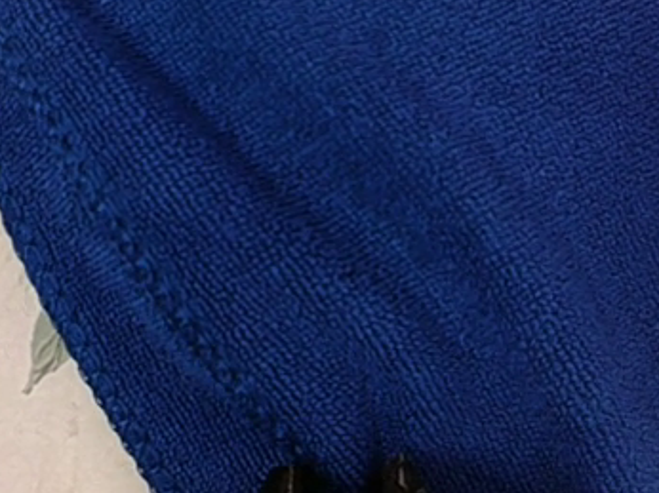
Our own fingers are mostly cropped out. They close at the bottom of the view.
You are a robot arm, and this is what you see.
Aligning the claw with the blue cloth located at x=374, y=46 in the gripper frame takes 0.005 m right and 0.061 m up.
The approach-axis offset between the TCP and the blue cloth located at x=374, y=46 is 0.033 m.
